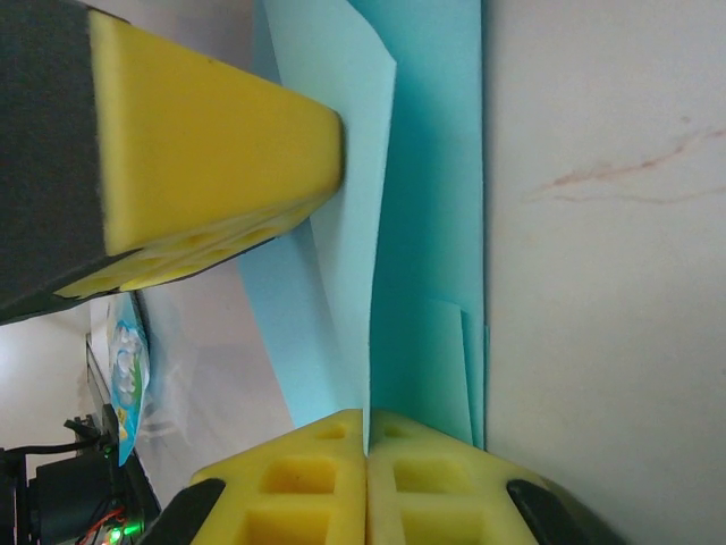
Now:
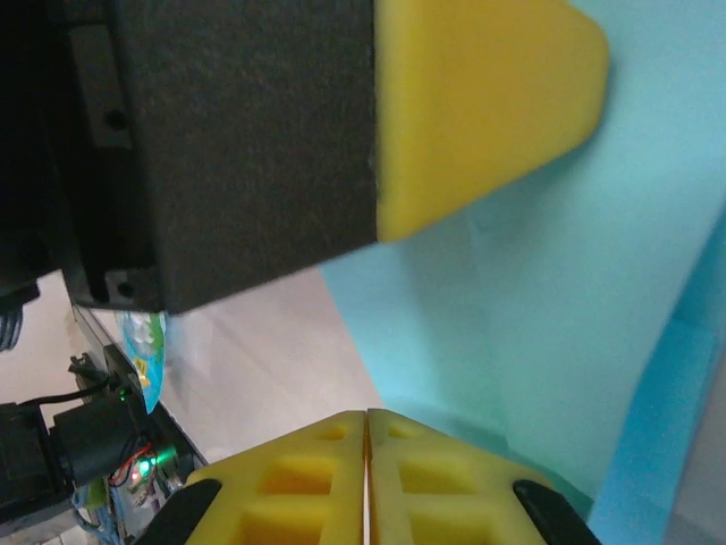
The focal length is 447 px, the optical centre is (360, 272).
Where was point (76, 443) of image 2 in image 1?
[50, 497]
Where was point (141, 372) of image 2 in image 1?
[120, 424]
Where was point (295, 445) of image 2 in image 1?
on the gripper
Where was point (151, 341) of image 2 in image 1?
[132, 390]
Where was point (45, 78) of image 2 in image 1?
out of view
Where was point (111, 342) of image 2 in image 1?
[111, 401]
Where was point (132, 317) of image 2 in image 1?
[119, 365]
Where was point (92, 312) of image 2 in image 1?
[101, 372]
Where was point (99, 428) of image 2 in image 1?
[76, 484]
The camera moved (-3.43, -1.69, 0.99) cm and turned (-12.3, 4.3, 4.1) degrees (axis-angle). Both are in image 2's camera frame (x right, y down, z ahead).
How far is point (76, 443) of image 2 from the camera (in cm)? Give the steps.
Match in image 1: (50, 497)
Lens distortion: small
Without the rotation = (50, 497) rotated by (12.3, -4.3, -4.1) degrees = (41, 417)
Parallax in x = 41 − 76 = -35 px
Pixels from centre = 41 − 360 = -319 px
Depth = (focal length × move right − pixels from centre × move ahead) / parallax = (447 × (-3.43) − (-319) × 0.99) / (-35) = (-1533.21 − (-315.81)) / (-35) = -1217.4 / (-35) = 34.8 cm
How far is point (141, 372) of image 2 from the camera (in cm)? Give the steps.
Match in image 1: (120, 424)
Lens distortion: small
Without the rotation = (120, 424) rotated by (12.3, -4.3, -4.1) degrees = (97, 344)
Parallax in x = 97 − 141 = -44 px
Pixels from centre = 97 − 360 = -263 px
Depth = (focal length × move right − pixels from centre × move ahead) / parallax = (447 × (-3.43) − (-263) × 0.99) / (-44) = (-1533.21 − (-260.37)) / (-44) = -1272.84 / (-44) = 28.9 cm
